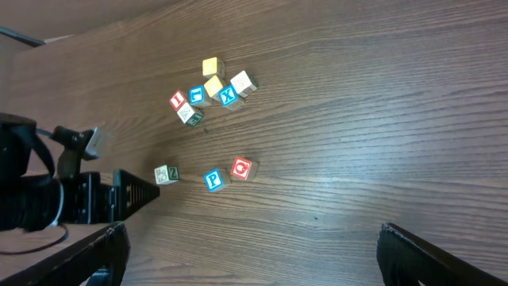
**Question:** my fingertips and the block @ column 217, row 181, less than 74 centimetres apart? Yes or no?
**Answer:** Yes

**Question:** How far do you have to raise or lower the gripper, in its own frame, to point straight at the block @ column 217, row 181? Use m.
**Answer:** down: 0.163

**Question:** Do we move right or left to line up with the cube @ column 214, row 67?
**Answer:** left

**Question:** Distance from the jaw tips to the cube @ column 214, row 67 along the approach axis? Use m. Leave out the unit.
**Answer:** 0.397

